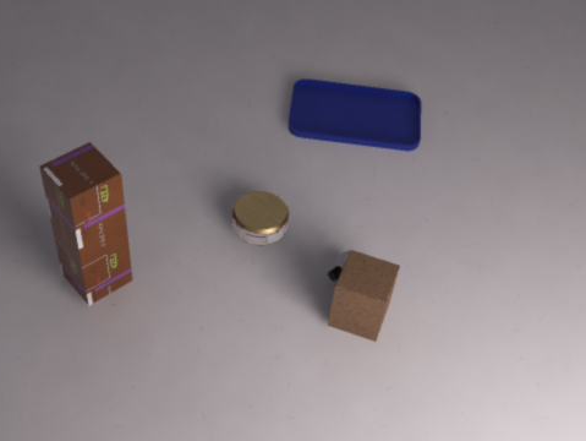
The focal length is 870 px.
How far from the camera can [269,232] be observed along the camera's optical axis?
1268 millimetres

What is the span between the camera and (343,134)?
57.47 inches

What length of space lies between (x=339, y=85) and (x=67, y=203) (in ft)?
2.08

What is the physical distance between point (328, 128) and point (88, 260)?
0.51 meters

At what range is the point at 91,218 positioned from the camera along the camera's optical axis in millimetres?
1081

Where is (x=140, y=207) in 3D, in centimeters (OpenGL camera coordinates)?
(-23.2, 1.9, -132.2)

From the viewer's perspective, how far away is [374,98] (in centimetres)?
152.5

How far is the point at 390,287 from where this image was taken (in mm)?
1142

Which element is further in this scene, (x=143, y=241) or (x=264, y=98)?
(x=264, y=98)

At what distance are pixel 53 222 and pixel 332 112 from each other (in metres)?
0.55

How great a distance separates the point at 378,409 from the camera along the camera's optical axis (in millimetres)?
1126

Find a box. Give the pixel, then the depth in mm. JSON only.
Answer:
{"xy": [362, 295], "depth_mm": 1131}

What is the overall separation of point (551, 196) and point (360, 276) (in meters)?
0.43

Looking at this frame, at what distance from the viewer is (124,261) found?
118.7 centimetres

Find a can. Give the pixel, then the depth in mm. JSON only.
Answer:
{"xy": [259, 218], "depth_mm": 1280}

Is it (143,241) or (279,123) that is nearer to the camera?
(143,241)

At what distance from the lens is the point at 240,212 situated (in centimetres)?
128.5

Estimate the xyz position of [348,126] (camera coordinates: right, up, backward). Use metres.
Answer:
(0.093, 0.157, -1.473)

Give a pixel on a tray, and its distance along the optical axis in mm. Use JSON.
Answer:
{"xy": [355, 114], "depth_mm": 1494}
